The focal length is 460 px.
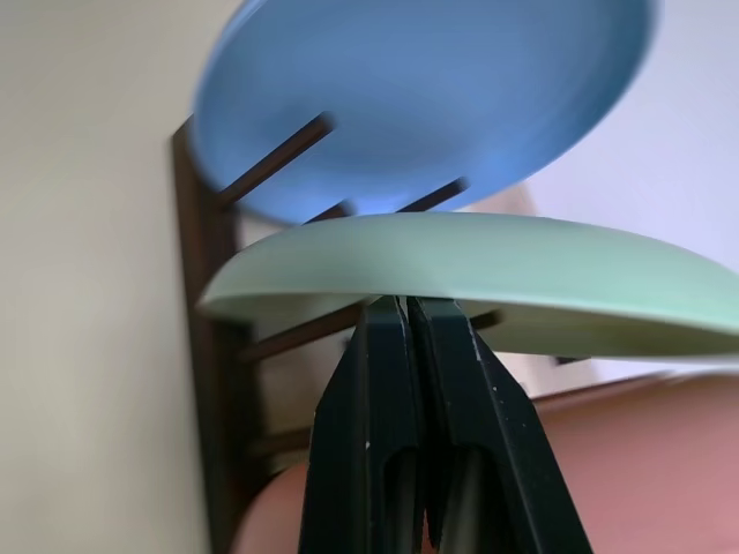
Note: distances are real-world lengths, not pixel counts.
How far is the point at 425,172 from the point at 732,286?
0.574 ft

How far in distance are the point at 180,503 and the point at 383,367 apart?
152 mm

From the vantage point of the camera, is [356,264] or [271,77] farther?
[271,77]

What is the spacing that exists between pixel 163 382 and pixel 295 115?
12.4 cm

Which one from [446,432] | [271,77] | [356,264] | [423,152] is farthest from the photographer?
[423,152]

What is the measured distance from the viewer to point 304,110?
191 millimetres

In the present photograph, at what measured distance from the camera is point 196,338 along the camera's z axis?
20.1 cm

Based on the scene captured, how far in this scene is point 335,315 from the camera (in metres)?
0.16

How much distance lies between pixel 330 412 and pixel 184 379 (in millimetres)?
153

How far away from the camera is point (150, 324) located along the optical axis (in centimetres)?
19.3

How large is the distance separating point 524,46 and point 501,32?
0.01 meters

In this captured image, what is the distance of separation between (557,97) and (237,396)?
0.20 meters

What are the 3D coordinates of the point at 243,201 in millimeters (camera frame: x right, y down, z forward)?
(-59, -37, 225)

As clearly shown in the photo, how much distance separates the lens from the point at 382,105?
20.5 cm

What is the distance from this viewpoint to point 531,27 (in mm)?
181

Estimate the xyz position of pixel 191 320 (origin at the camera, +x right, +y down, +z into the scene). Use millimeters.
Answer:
(-78, 20, 205)

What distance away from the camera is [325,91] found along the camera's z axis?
18.7 cm

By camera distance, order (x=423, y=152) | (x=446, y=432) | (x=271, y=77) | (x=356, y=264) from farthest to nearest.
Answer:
(x=423, y=152), (x=271, y=77), (x=356, y=264), (x=446, y=432)

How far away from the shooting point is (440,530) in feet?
0.21

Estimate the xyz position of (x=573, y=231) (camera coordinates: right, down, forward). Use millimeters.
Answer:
(45, -10, 97)

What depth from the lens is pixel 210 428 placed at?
0.620ft

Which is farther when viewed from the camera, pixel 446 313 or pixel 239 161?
pixel 239 161

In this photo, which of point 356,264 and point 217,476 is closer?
point 356,264
